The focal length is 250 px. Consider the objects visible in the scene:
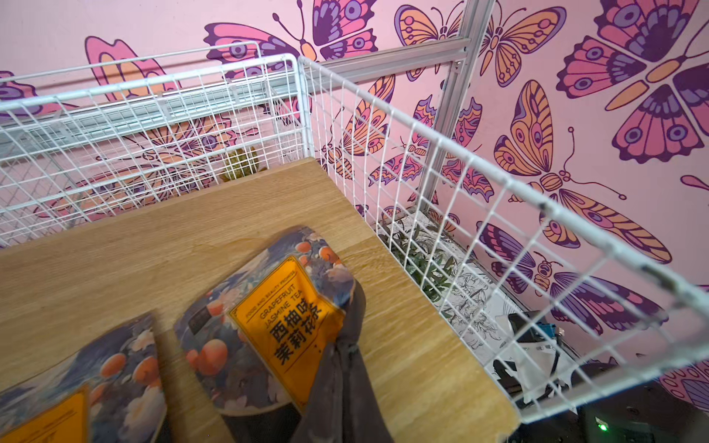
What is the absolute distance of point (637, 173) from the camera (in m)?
0.353

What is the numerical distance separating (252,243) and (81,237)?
10.6 centimetres

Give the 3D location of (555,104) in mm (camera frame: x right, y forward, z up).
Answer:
(354, 412, 176)

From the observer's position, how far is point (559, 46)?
386 mm

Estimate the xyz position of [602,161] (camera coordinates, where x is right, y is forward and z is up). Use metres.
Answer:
(0.400, 0.382, 0.080)

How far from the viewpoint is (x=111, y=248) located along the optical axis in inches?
5.71

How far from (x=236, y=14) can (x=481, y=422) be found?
0.432 metres

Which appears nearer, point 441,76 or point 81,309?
point 81,309

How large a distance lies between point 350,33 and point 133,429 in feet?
1.565

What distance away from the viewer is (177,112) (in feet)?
1.023

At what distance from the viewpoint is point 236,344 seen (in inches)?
3.88

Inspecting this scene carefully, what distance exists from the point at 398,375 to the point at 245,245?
0.330ft

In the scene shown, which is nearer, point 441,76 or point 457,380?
point 457,380

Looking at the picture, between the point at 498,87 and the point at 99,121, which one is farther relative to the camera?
the point at 498,87

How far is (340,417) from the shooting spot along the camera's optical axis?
0.063 meters

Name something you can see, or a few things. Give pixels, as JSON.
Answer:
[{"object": "tall white wire-frame shelf", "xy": [421, 126]}]

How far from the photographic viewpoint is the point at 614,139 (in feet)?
1.192

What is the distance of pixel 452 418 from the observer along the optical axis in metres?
0.084
